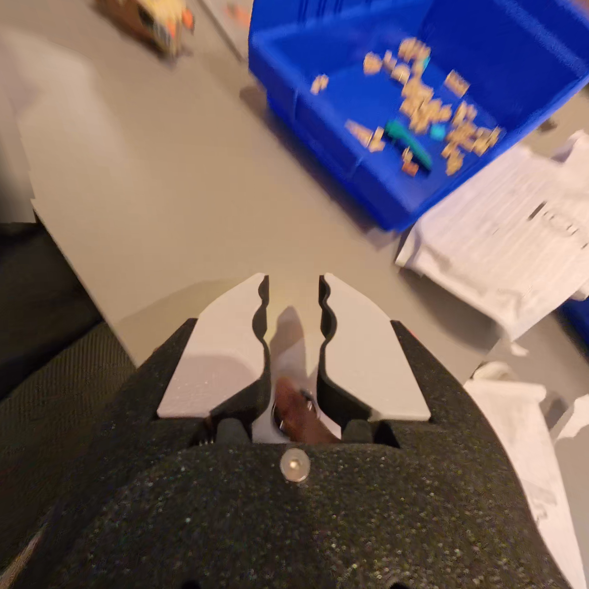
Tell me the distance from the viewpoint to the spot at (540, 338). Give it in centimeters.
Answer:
30.7cm.
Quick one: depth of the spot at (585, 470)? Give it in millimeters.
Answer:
Estimated at 254mm.
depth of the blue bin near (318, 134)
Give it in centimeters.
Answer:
Close to 20.9cm.
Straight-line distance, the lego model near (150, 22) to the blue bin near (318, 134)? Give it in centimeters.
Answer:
Straight line: 18.6cm.
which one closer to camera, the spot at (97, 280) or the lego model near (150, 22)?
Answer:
The spot at (97, 280) is closer to the camera.
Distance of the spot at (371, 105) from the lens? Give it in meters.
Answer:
Depth: 0.289m.
